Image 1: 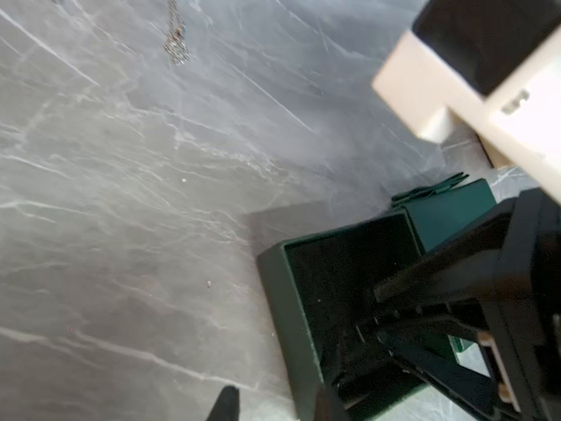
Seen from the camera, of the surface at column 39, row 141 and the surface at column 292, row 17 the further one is the surface at column 292, row 17.
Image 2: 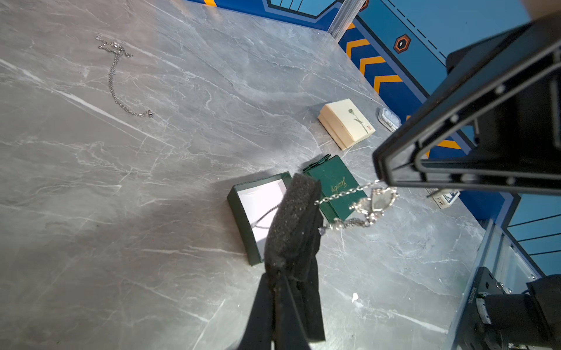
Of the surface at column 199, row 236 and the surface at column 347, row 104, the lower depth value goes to the surface at column 199, row 236.
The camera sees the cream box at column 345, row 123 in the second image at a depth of 37.2 cm.
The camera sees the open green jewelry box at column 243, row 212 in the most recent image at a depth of 21.1 cm.
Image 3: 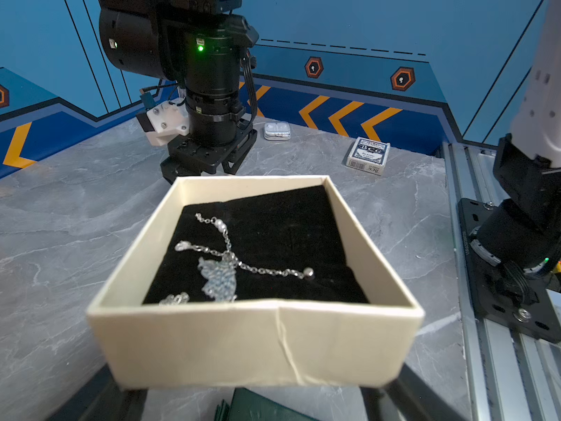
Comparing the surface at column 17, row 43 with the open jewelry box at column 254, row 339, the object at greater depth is the surface at column 17, row 43.
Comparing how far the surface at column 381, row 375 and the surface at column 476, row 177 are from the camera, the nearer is the surface at column 381, row 375.
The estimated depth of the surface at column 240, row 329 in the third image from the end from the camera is 16.8 cm.
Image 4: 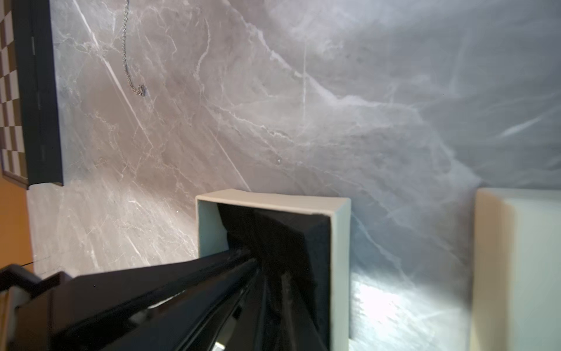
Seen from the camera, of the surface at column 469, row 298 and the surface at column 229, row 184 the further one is the surface at column 229, row 184.
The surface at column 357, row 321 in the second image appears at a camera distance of 24.2 cm.
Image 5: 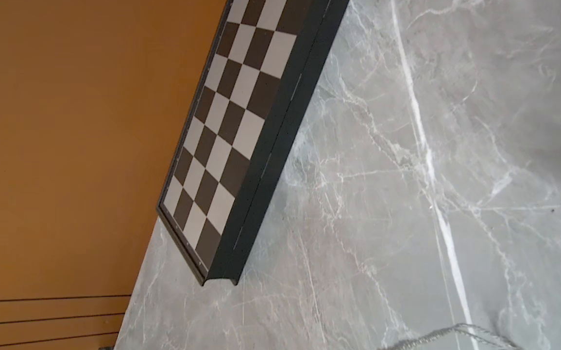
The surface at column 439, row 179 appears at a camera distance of 19.4 cm.
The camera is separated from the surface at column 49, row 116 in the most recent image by 48.9 cm.
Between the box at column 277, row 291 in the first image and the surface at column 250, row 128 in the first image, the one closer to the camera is the box at column 277, row 291 in the first image.
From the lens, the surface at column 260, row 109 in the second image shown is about 34.6 cm away.
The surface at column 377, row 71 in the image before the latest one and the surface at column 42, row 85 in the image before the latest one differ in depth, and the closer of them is the surface at column 377, row 71 in the image before the latest one.
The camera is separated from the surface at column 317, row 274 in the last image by 26.0 cm.
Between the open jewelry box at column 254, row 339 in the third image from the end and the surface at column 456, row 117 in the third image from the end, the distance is 64.3 cm.
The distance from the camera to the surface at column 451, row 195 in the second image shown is 46.0 cm.
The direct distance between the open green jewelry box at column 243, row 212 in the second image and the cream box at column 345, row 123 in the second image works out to 26.5 cm.
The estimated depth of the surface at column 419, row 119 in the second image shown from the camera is 9.2 cm.
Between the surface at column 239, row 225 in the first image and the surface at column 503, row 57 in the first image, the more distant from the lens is the surface at column 239, row 225 in the first image.
